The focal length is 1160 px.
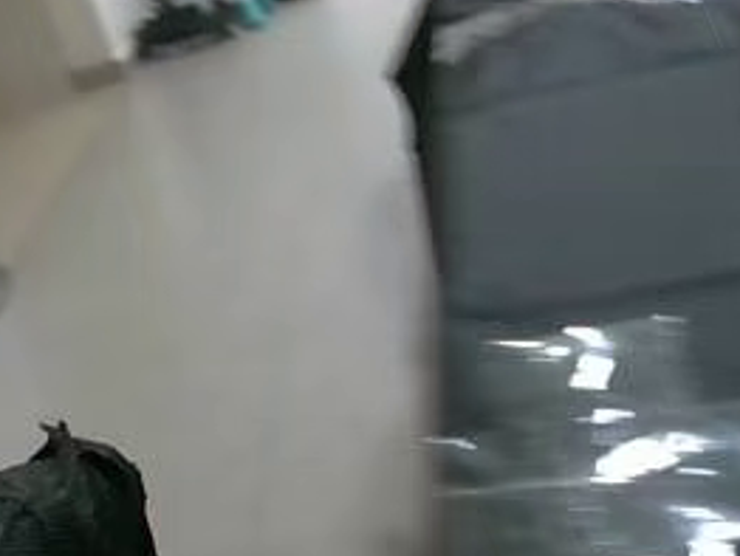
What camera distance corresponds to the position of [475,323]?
1.221 ft

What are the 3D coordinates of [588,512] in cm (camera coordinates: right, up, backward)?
(5.4, -5.8, -27.8)

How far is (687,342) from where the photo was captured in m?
0.335

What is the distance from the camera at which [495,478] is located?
0.299 m

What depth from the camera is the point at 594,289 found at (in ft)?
1.225

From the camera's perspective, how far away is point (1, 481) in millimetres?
88

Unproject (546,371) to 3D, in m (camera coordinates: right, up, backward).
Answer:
(0.052, -0.028, -0.337)

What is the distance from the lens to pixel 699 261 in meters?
0.375

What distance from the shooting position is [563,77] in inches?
21.54

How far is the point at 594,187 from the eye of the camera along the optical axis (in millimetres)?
438

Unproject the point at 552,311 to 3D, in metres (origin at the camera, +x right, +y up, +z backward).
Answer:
(0.059, -0.011, -0.369)

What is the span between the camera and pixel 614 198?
0.428 metres
